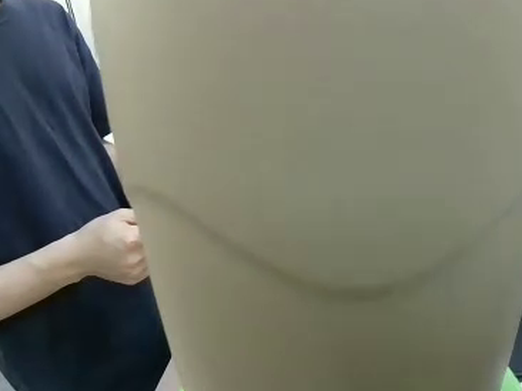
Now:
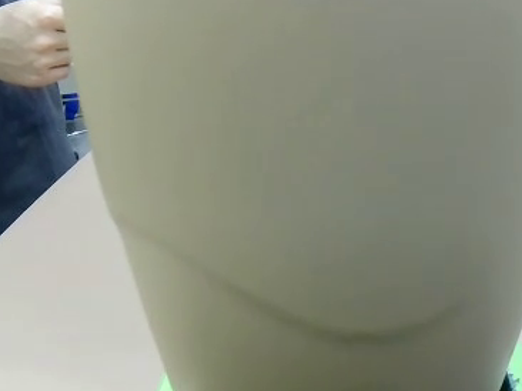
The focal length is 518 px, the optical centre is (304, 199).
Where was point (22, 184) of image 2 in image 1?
[129, 333]
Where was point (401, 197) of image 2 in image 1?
out of view
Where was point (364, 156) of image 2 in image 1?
out of view
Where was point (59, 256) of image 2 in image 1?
out of view
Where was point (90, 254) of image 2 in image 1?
out of view
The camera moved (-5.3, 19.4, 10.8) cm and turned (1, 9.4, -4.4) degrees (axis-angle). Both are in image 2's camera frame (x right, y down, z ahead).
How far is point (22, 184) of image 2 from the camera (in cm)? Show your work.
Same point in image 1: (129, 333)
Lens distortion: too large to triangulate
Depth by eye ≈ 52.5 cm
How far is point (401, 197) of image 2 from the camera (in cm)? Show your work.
Same point in image 1: out of view, so can't triangulate
Depth by eye ≈ 5.6 cm
